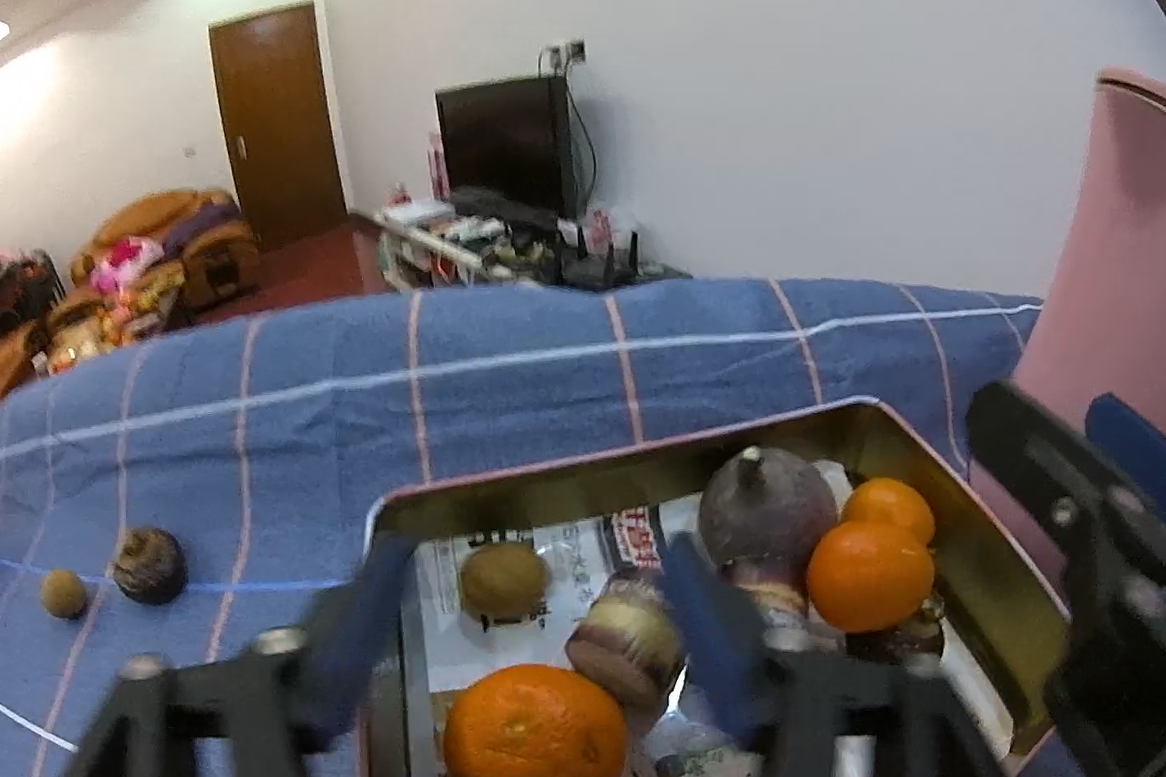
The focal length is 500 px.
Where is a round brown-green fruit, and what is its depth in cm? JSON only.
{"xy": [503, 577], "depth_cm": 15.2}
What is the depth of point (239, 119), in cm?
296.4
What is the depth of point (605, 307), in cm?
21.9
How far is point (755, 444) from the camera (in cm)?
17.7
